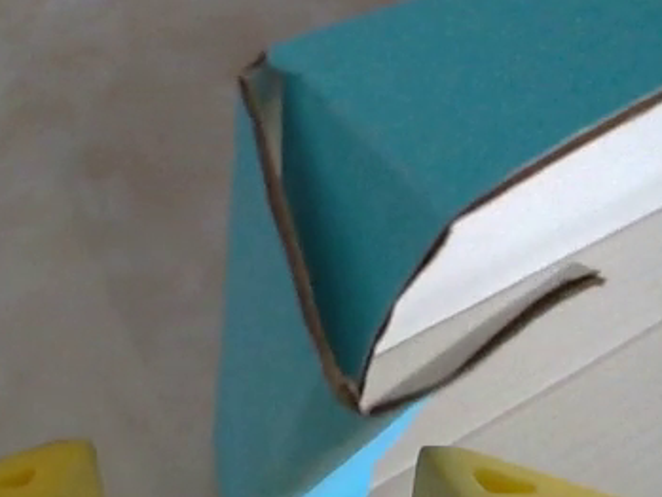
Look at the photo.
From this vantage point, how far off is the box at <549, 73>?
6.4 centimetres
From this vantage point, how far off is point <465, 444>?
18.6 centimetres
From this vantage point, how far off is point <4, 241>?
19.9 centimetres
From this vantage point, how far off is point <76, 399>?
17.9 centimetres
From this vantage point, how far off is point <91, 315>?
19.1 centimetres
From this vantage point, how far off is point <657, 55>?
6.7 centimetres
